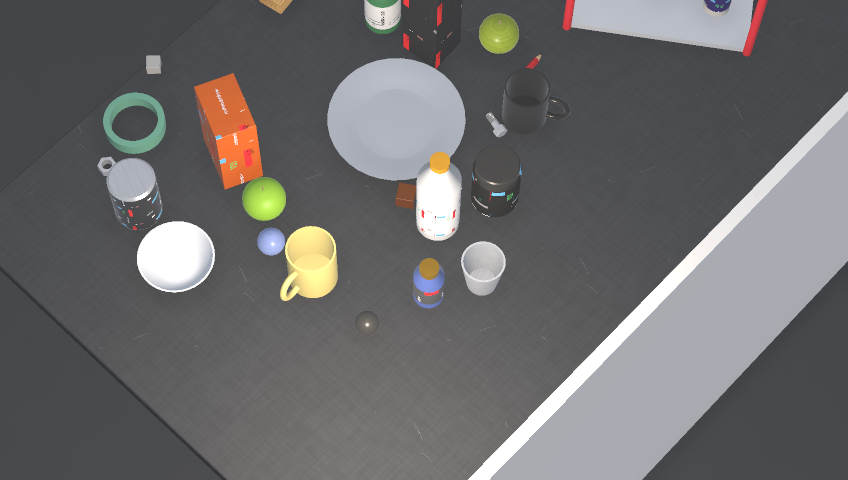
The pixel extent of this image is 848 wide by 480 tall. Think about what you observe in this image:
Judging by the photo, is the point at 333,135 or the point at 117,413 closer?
the point at 333,135

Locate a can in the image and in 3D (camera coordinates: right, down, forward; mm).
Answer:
[134, 193], at (-436, -70, 3083)

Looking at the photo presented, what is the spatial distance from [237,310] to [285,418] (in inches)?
7.51

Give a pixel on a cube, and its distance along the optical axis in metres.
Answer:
[406, 195], 3.177 metres

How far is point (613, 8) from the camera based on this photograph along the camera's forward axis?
3340mm

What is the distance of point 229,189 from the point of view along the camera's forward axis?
321.0 centimetres

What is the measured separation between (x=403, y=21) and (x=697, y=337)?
68.8 centimetres

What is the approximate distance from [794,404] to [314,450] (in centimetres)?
127.2

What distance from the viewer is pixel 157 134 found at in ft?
10.57

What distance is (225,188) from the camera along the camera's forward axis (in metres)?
3.21

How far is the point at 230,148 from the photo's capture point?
121.91 inches

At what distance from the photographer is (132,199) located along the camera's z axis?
10.109 ft

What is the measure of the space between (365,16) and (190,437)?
755 mm

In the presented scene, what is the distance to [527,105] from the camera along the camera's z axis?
3273mm

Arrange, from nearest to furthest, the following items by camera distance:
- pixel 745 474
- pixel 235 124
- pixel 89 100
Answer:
pixel 235 124, pixel 745 474, pixel 89 100

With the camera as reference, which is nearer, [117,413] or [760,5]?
[760,5]

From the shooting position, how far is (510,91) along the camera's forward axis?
127.86 inches

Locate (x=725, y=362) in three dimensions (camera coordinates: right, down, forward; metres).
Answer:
(0.546, 0.222, 3.704)

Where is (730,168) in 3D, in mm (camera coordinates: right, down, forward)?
(484, -113, 3234)
